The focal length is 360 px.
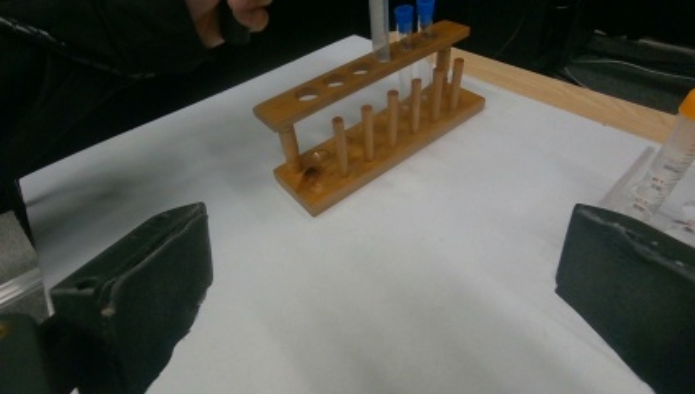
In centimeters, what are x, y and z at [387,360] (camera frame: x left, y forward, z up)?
(-2.6, 22.4, -10.3)

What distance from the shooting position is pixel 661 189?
209mm

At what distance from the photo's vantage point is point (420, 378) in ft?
0.702

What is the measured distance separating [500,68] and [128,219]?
1.678 ft

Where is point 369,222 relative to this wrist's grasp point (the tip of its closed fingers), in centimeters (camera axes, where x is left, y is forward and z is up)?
(-1.1, 19.4, -1.6)

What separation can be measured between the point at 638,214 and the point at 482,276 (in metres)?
0.101

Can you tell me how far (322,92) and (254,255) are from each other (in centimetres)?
14.6

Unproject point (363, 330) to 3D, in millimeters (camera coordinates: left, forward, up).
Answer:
(-11, 239, -90)

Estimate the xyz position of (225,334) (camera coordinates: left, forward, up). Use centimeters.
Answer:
(8.4, 24.7, -9.6)

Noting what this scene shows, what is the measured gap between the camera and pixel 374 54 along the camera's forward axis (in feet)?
1.086

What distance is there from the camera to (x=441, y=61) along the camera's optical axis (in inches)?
15.40

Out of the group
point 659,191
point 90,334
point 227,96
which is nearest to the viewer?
point 90,334

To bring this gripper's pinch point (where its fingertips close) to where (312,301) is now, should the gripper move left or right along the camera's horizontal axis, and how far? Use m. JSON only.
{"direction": "left", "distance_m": 0.034}

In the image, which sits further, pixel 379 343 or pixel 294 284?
pixel 294 284

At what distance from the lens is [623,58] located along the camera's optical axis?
1.653 metres

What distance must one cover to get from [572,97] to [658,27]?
182.1 centimetres

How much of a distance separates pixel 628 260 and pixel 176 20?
0.957ft

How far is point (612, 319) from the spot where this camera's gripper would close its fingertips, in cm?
6.3

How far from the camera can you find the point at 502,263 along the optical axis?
0.265m

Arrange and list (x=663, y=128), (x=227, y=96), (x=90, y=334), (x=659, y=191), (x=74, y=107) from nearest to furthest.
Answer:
1. (x=90, y=334)
2. (x=659, y=191)
3. (x=74, y=107)
4. (x=663, y=128)
5. (x=227, y=96)

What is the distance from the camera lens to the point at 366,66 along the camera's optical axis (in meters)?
0.332

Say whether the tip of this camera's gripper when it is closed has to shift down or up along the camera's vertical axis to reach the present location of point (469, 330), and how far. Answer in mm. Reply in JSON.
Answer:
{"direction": "down", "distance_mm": 81}

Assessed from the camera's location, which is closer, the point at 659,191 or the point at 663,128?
the point at 659,191

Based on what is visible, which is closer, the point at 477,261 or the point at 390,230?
the point at 477,261

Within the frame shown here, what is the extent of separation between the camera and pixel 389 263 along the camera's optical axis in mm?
275

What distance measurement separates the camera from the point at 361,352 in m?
0.229

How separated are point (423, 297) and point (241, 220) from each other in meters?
0.172
